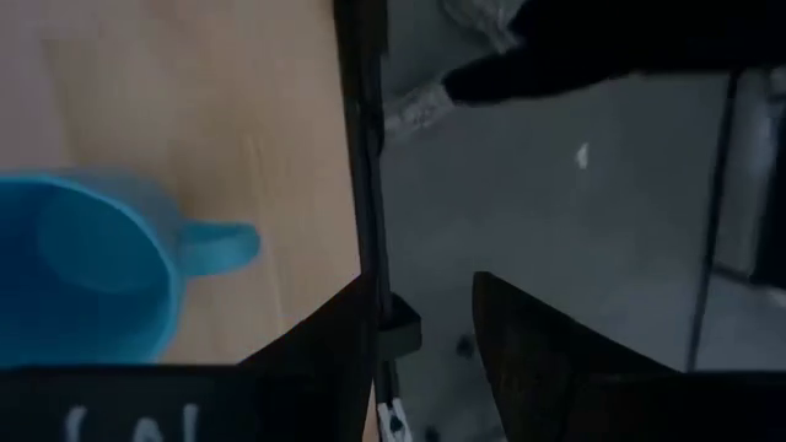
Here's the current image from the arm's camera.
Input: Which half, bottom or top, does the handle occupy after the frame is given a three-quarter turn anticlockwise?
A) top B) bottom
Output: A
Input: From the viewpoint of someone looking out from the camera, is the handle on their left or right?
A) left B) right
Output: A
Input: If the gripper swept sideways toward the blue mug, which of its sides, left or right, would the gripper reach last, as seen from the camera?
A) right B) left
Output: B
